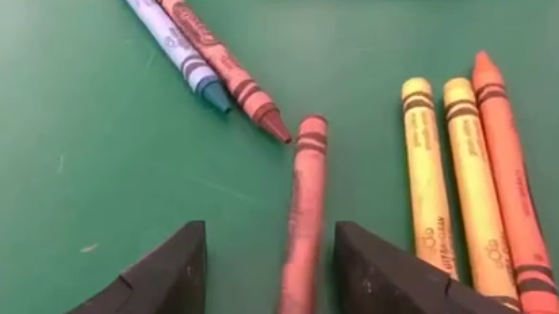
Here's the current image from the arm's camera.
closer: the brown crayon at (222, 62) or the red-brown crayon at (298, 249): the red-brown crayon
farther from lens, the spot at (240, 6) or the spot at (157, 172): the spot at (240, 6)
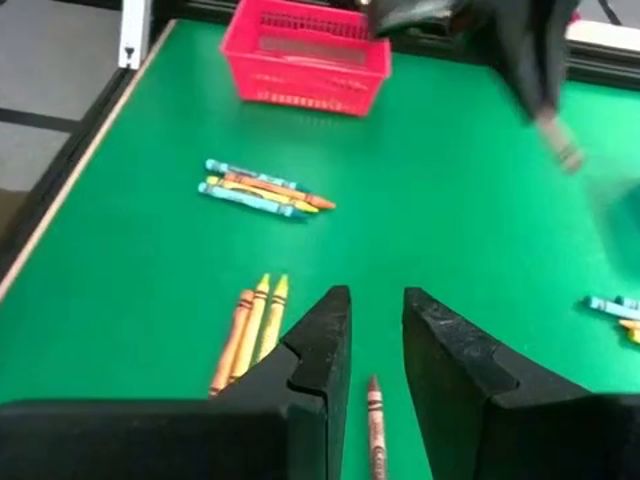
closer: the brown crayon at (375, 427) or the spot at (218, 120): the brown crayon at (375, 427)
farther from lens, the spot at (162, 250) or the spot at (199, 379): the spot at (162, 250)
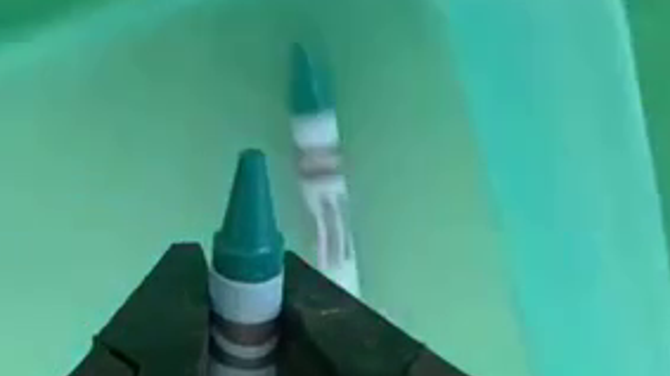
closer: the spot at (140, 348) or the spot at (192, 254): the spot at (140, 348)
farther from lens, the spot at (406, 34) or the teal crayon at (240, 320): the spot at (406, 34)
